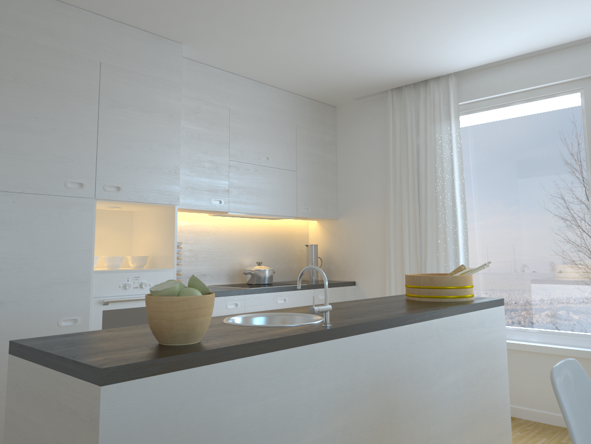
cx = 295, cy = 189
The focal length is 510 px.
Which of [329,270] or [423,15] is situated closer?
[423,15]

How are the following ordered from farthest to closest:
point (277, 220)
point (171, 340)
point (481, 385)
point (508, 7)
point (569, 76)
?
point (277, 220) > point (569, 76) > point (508, 7) > point (481, 385) > point (171, 340)

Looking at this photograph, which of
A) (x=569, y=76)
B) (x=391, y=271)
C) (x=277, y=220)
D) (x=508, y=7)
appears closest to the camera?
(x=508, y=7)

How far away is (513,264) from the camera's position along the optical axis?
13.1ft

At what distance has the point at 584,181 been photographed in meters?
3.69

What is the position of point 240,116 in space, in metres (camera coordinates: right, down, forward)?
(-0.46, -0.61, 4.26)

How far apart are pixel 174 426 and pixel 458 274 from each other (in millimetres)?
2053

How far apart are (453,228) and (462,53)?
4.58ft

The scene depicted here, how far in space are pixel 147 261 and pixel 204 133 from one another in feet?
3.48

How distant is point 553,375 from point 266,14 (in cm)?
259

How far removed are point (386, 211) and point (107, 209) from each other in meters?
2.42

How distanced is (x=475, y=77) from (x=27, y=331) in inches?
146

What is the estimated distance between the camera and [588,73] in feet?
12.0

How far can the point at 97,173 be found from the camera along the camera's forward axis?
3.09m

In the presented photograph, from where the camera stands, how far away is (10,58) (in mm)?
2788

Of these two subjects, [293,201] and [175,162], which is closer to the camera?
[175,162]

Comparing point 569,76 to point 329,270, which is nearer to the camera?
point 569,76

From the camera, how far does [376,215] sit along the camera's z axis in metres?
4.78

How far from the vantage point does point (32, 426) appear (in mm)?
1406

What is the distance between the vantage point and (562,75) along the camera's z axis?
3773mm

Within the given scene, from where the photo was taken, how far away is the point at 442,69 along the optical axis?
13.7 ft

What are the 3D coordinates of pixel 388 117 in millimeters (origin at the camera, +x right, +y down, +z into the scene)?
(858, -667, 4700)

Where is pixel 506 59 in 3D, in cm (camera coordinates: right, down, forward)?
(168, -104, 406)
